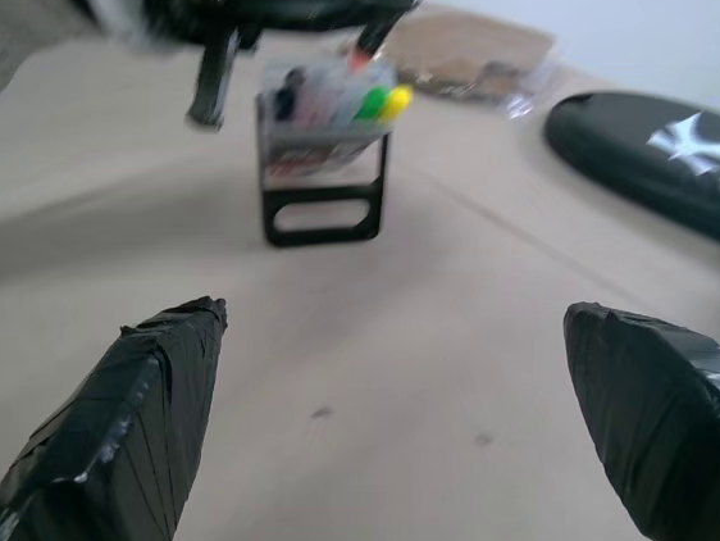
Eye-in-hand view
distant one of pixel (419, 273), pixel (314, 73): Pixel (419, 273).
pixel (314, 73) ↔ pixel (427, 222) distance: 12.7 centimetres.
d_depth(pixel (259, 216), pixel (324, 316)): 5.9 centimetres.
